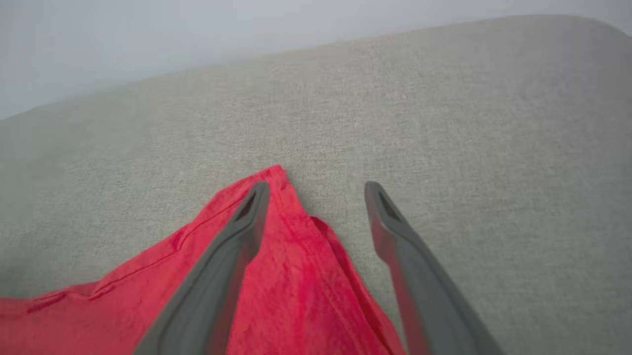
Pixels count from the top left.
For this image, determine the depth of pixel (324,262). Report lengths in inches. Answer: approx. 6.3 inches
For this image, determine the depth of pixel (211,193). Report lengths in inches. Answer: approx. 8.4 inches
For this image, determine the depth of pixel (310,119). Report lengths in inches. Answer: approx. 9.3 inches
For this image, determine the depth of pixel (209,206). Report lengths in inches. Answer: approx. 8.0 inches
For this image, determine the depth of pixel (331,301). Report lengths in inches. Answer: approx. 5.9 inches
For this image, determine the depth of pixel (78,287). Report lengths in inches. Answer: approx. 7.6 inches
